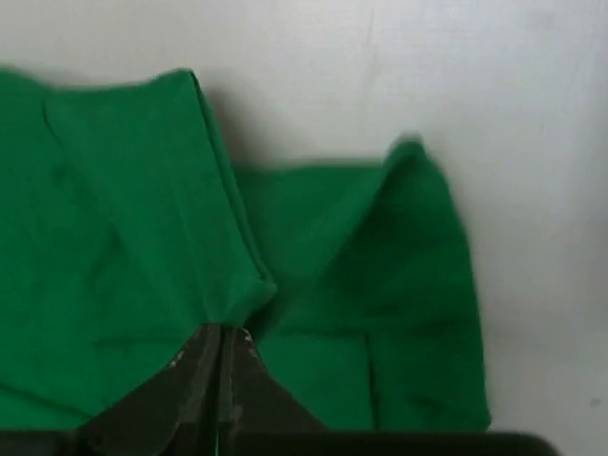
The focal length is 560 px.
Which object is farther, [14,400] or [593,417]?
[14,400]

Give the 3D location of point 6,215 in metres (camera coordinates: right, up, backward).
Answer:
(-0.194, 0.009, -0.345)

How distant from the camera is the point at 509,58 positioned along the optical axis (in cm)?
25.2

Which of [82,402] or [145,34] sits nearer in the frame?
[145,34]

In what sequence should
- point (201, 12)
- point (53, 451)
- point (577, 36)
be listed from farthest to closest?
point (201, 12) > point (577, 36) > point (53, 451)

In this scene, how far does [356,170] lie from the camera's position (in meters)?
0.272

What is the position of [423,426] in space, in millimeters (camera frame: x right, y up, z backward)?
(60, -100, -277)

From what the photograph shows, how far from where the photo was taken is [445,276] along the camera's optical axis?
26.5 cm

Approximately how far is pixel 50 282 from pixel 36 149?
0.277ft

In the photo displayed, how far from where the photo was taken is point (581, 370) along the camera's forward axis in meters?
0.267

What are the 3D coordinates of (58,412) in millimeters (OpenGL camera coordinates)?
(-165, -124, -349)

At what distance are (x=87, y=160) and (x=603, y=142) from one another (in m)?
0.225

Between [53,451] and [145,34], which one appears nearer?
[53,451]

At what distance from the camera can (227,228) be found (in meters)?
0.202

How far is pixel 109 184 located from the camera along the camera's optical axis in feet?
0.791

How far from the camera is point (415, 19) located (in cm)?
25.9

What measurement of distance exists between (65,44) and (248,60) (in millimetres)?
110

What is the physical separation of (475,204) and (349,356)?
97 millimetres

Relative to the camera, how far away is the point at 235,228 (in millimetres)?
201

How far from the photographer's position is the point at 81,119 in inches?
10.51

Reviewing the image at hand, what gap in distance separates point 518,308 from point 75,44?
26.9cm

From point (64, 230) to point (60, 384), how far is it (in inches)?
4.24

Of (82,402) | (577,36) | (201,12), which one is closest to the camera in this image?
(577,36)
